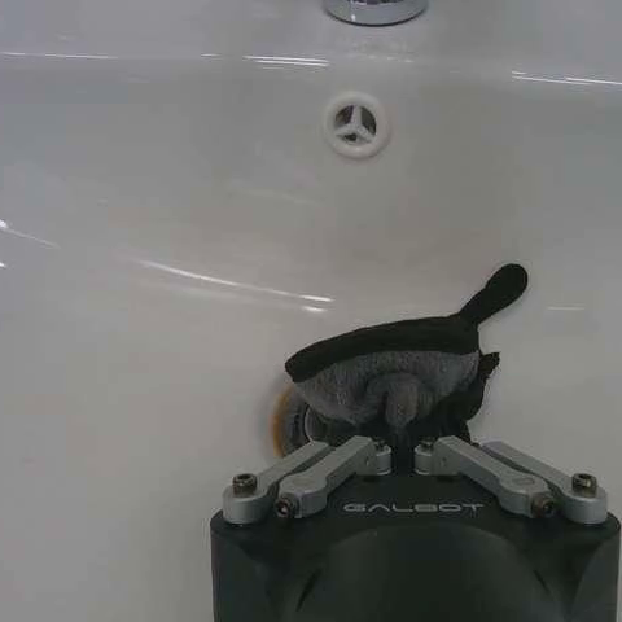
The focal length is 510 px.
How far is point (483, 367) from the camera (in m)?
0.244
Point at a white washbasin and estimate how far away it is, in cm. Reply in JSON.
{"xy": [167, 227], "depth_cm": 25.6}
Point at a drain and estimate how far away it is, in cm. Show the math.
Pixel: (355, 126)
Endpoints: (324, 125), (388, 125)
Span in the image = 388 − 324 = 64 px
True span ≈ 2.8 cm
Distance from the camera = focal length × true span / span in the image = 510 × 2.8 / 64 = 22.3 cm
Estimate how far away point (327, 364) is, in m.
0.200
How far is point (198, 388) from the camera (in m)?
0.252
